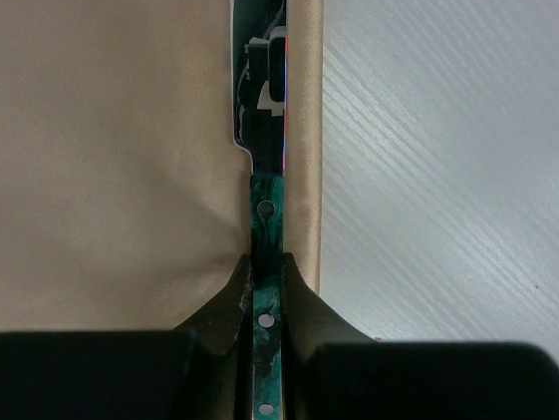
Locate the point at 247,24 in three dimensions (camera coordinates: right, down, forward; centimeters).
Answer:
(-1.0, -5.6, 11.8)

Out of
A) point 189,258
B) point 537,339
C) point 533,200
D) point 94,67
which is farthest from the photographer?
point 537,339

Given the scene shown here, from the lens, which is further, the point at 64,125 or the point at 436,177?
the point at 436,177

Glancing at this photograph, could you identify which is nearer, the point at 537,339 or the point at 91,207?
the point at 91,207

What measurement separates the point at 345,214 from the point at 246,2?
0.083 metres

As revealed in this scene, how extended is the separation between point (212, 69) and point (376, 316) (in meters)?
0.123

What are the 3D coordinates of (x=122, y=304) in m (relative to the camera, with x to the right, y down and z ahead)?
(-0.060, 0.036, 0.148)

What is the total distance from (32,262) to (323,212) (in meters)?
0.108

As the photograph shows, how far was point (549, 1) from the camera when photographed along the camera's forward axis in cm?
14.4

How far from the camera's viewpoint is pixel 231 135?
0.136m

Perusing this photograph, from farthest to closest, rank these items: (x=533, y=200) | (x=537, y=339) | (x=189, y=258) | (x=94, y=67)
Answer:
(x=537, y=339) > (x=533, y=200) > (x=189, y=258) > (x=94, y=67)

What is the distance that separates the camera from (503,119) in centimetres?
15.6

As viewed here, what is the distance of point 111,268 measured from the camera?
0.467 feet

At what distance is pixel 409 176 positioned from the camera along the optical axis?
155 millimetres

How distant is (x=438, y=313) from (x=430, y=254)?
32mm

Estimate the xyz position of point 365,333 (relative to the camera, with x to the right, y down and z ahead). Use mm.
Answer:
(39, 56, 176)

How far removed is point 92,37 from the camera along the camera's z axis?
0.117 meters

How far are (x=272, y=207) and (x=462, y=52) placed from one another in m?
0.090

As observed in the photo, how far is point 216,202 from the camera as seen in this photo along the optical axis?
0.142m

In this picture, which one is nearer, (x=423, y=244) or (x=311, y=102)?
(x=311, y=102)

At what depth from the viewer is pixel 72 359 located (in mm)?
32

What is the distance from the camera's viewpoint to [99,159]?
0.424 ft

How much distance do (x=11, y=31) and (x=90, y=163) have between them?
0.043m
